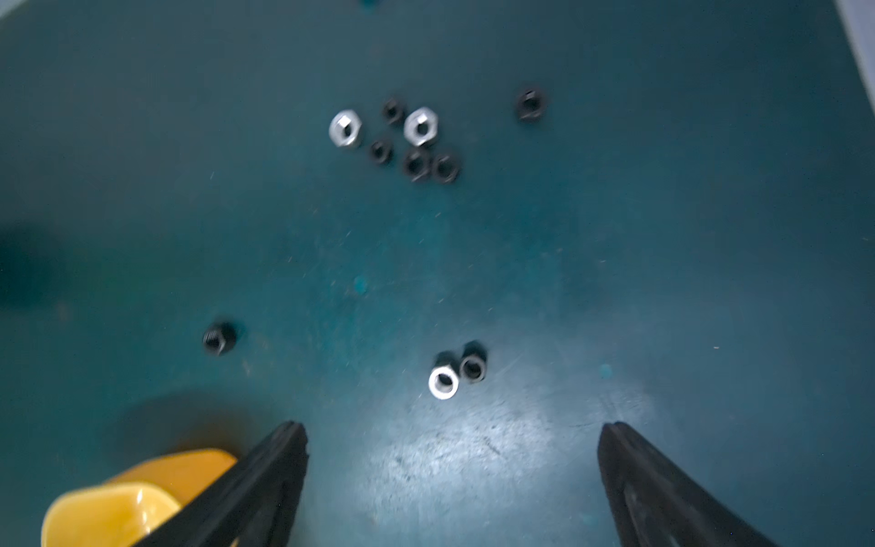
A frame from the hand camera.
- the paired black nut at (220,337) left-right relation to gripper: left
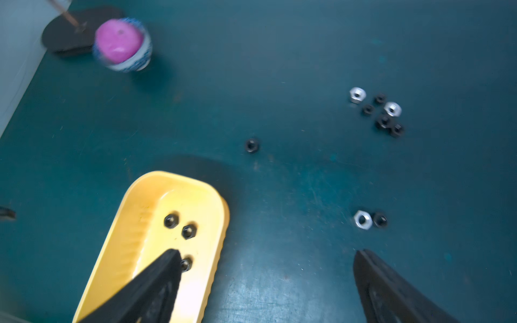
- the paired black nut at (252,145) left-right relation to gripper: left
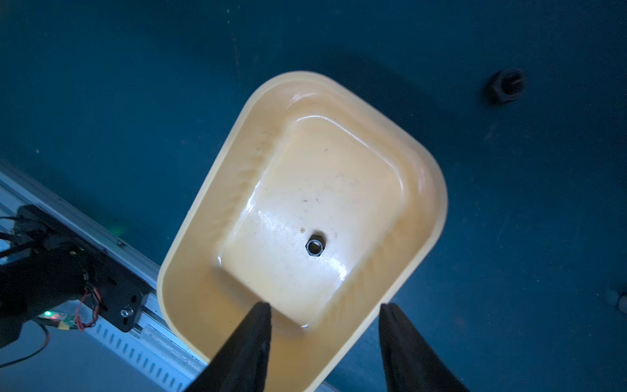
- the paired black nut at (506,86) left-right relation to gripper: right
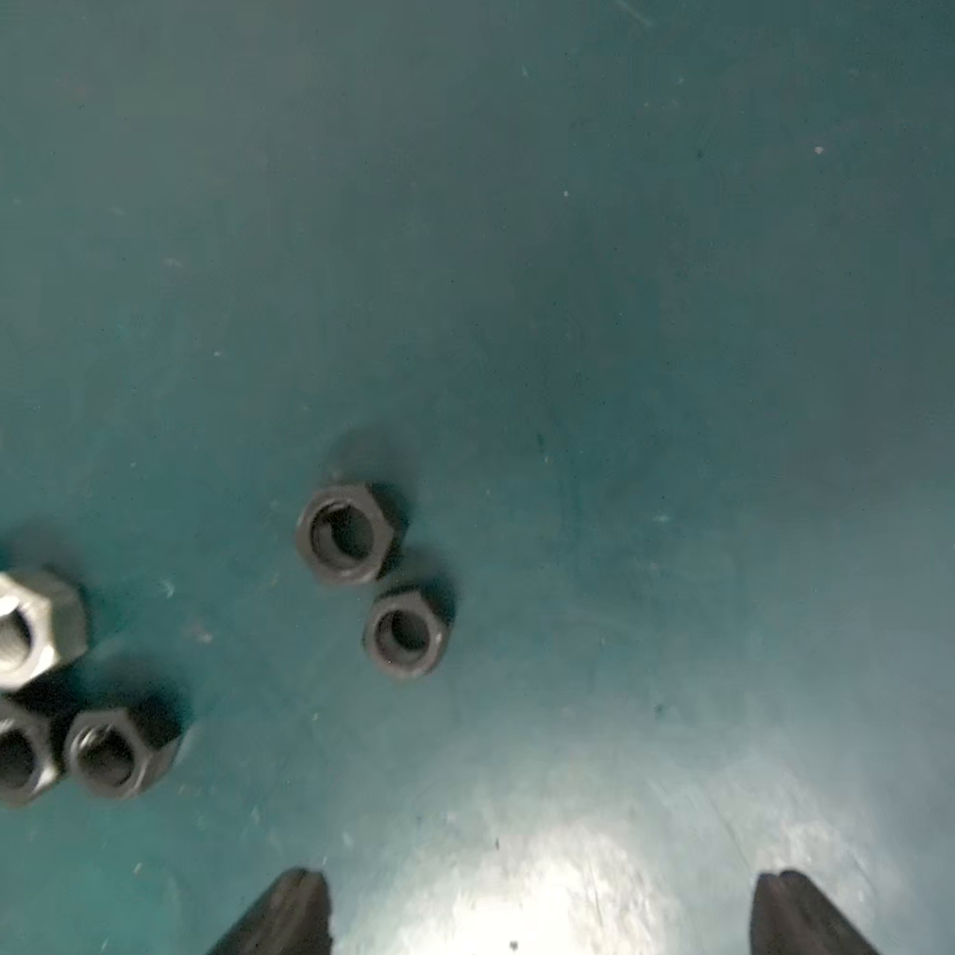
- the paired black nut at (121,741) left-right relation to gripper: left
